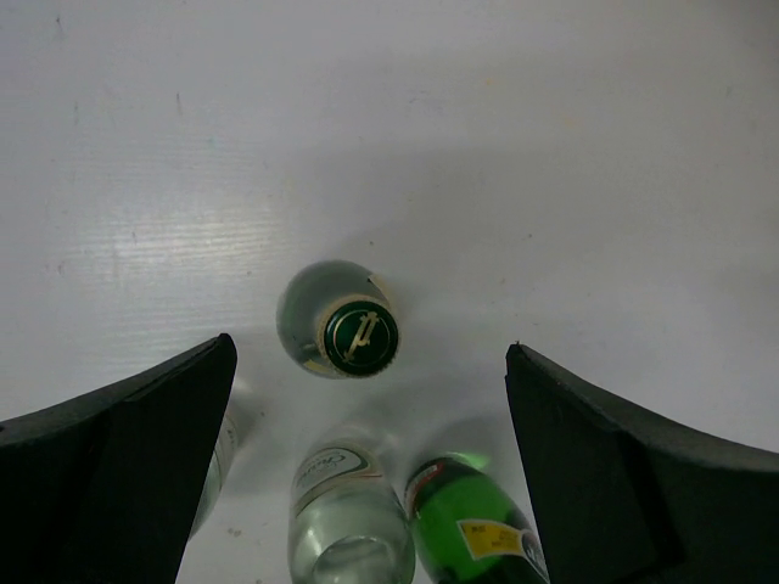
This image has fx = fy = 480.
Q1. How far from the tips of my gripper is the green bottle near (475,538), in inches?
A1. 6.1 inches

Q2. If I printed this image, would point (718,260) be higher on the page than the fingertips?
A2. yes

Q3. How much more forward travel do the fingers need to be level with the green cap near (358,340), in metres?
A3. 0.006 metres

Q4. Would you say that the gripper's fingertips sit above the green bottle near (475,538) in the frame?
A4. yes

